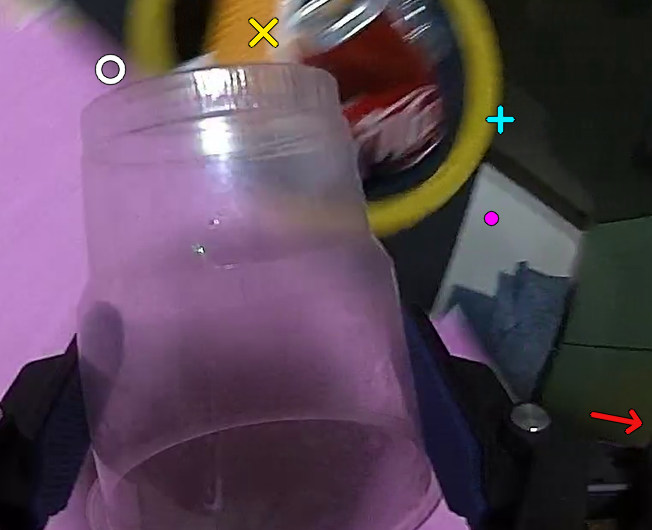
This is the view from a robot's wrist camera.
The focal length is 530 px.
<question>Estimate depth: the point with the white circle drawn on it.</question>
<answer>7.8 in</answer>
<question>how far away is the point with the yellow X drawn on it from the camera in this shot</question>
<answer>9.9 in</answer>
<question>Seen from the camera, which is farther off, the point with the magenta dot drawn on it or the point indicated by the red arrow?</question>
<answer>the point with the magenta dot drawn on it</answer>
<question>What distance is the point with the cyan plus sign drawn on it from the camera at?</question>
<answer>36.9 in</answer>
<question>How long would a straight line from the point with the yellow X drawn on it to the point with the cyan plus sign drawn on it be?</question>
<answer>31.2 in</answer>
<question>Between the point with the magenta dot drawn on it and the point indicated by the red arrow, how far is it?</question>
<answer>22.4 in</answer>
